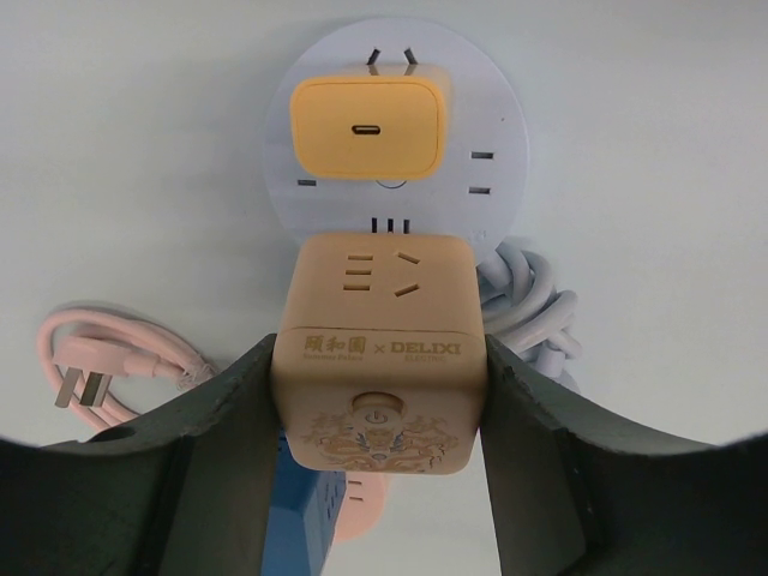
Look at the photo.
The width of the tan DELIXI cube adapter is 0.055 m.
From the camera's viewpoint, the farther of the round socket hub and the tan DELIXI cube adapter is the round socket hub.
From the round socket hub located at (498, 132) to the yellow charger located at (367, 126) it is 0.062 m.
